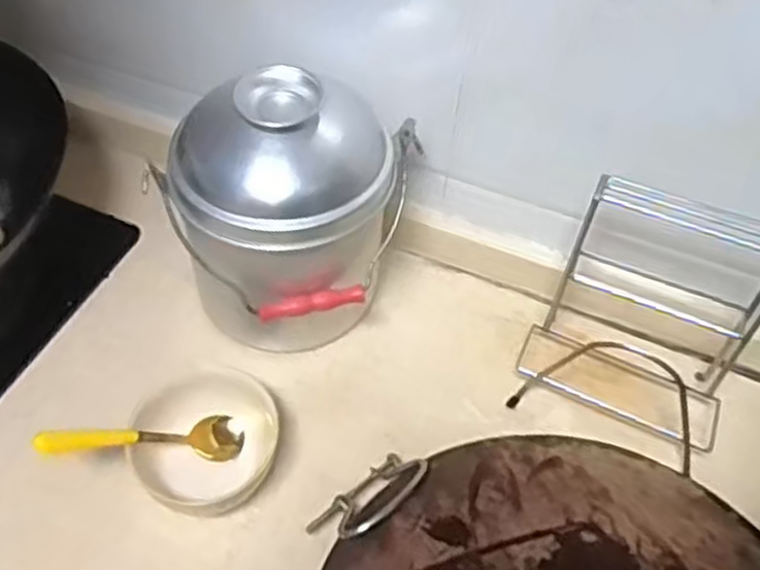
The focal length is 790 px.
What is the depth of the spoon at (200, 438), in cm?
61.1
